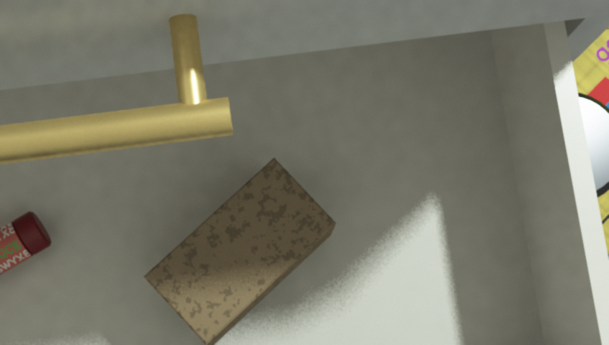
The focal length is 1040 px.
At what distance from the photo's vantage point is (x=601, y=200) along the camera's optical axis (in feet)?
2.340

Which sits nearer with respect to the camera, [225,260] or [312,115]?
[225,260]

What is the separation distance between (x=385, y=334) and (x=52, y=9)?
22.8 centimetres

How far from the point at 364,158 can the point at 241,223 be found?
77 mm

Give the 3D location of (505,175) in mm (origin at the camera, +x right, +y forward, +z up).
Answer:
(89, 458, -1)

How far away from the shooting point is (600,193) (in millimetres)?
592

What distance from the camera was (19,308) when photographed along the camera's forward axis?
44.2 cm

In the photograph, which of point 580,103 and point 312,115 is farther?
point 580,103

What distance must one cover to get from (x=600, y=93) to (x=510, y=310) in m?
0.323

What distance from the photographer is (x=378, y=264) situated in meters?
0.450

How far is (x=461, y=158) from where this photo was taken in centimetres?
45.9

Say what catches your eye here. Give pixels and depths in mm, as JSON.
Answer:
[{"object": "box", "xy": [241, 252], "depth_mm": 405}]

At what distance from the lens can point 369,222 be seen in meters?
0.453

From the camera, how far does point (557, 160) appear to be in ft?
1.289

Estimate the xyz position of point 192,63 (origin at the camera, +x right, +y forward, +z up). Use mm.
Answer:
(-31, 289, 30)

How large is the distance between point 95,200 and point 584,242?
207mm

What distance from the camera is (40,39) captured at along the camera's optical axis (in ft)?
0.971

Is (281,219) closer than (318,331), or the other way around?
(281,219)
